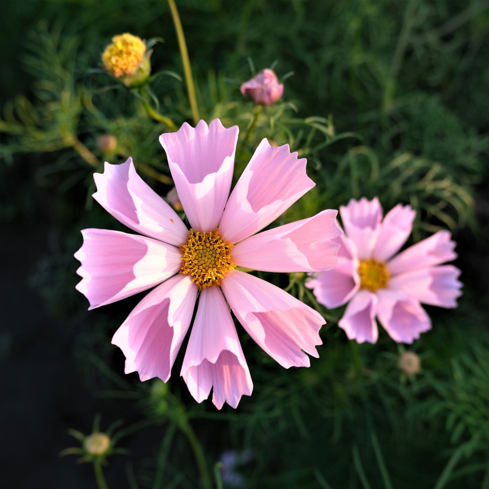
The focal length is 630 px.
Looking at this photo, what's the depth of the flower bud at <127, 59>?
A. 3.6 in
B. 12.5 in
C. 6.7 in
C
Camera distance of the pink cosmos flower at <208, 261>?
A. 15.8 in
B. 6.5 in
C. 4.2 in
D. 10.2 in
B
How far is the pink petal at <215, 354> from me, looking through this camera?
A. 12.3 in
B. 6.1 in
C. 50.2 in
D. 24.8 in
B
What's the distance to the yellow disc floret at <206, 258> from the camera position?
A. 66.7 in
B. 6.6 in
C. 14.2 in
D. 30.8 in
B
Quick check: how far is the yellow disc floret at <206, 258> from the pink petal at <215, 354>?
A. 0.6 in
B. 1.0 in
B
